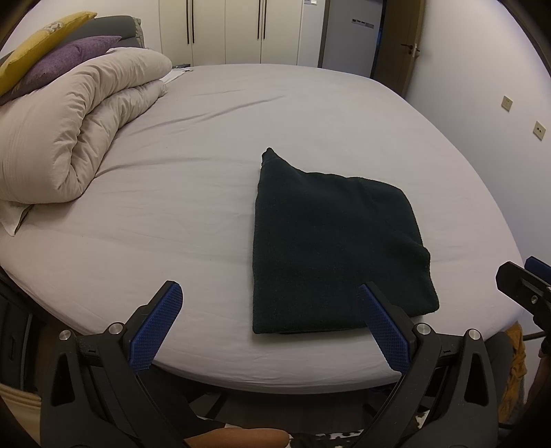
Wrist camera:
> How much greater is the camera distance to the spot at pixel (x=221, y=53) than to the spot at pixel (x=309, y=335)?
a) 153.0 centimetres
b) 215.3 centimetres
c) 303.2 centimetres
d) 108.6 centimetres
a
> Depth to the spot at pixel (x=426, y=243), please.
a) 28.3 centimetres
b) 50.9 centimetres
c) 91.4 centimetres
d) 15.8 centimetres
a
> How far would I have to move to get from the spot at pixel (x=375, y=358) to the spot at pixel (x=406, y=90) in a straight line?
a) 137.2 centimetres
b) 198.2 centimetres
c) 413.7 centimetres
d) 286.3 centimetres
d
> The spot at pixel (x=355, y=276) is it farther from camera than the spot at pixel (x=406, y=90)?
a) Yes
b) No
b
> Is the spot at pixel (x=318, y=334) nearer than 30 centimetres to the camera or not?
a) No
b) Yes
b
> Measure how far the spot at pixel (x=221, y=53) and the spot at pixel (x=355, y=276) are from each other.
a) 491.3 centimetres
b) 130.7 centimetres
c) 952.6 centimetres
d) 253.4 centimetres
d
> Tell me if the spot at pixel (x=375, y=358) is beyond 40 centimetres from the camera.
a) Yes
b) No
b
